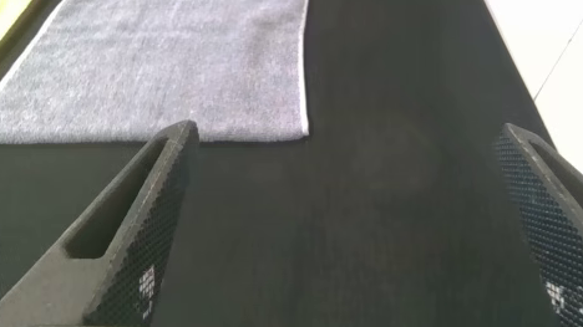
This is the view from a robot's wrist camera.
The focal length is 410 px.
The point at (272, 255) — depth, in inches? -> 12.4 in
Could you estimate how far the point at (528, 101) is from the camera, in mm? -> 405 mm
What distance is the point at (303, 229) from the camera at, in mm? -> 328 mm
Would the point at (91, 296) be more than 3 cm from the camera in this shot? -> yes
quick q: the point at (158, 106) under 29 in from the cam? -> yes
